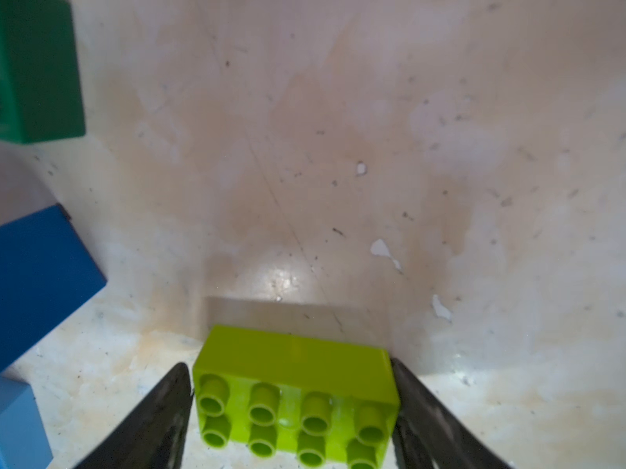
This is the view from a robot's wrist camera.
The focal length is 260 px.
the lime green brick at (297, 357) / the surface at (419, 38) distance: 9.0 cm
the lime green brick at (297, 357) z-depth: 9.0 cm
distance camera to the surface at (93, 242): 8.8 cm
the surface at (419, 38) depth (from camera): 6.3 cm
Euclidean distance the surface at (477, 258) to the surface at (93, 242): 12.8 cm
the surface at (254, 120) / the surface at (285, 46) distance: 1.8 cm
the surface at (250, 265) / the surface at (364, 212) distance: 4.1 cm
